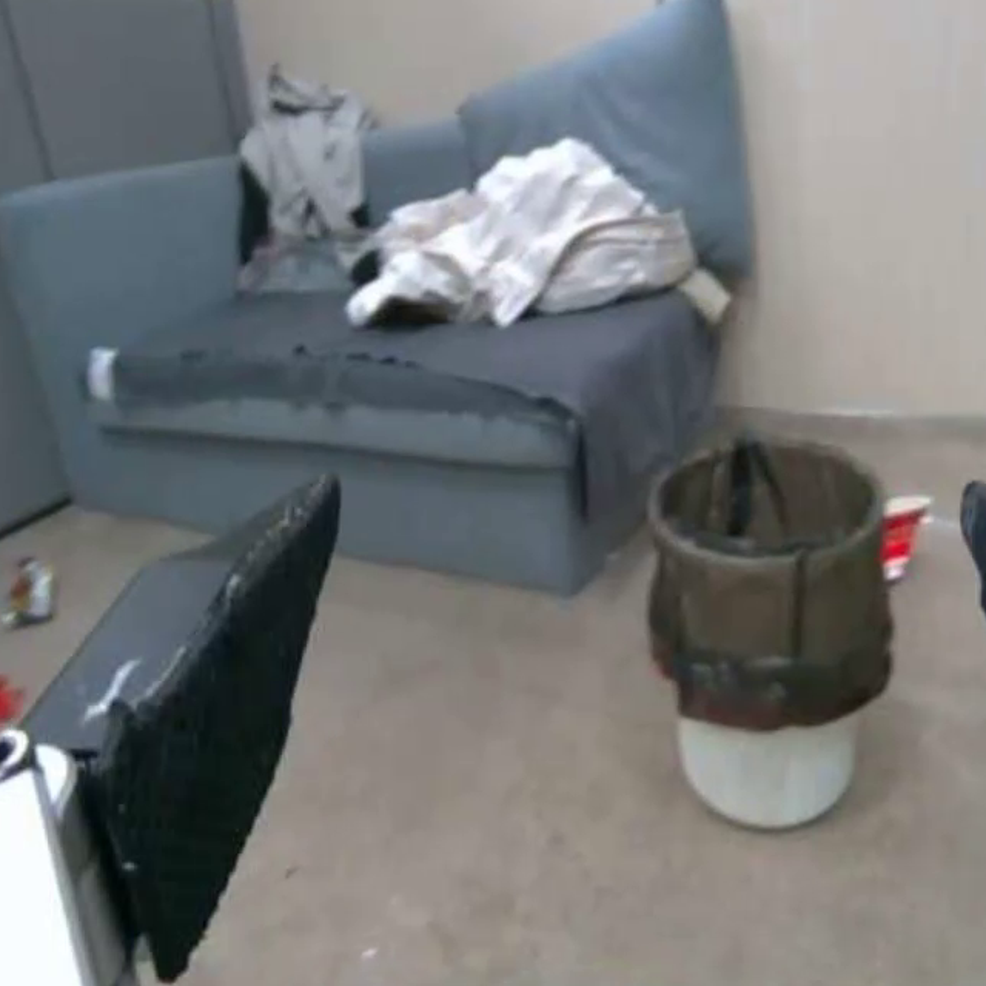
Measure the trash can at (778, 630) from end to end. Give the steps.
True size ≈ 23.7 cm
Edges: (649, 630), (892, 630)
Size in pixels = 892 - 649 = 243 px
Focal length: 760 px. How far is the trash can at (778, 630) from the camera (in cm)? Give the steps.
Distance = focal length × true size / size in pixels = 760 × 23.7 / 243 = 74.1 cm
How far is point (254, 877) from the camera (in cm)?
81.2
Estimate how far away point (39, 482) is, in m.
1.78
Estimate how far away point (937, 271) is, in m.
1.53
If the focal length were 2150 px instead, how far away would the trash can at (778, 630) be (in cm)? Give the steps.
Distance = focal length × true size / size in pixels = 2150 × 23.7 / 243 = 209.7 cm
